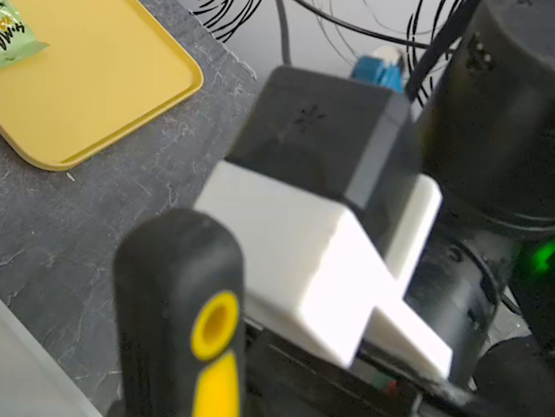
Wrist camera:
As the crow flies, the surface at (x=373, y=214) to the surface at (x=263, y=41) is 676 mm.
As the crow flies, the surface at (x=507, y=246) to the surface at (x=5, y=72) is 399 mm.
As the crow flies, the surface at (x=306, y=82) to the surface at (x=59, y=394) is 230 mm.
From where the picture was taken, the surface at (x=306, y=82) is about 110 mm away.
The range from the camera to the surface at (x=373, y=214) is 101 mm.
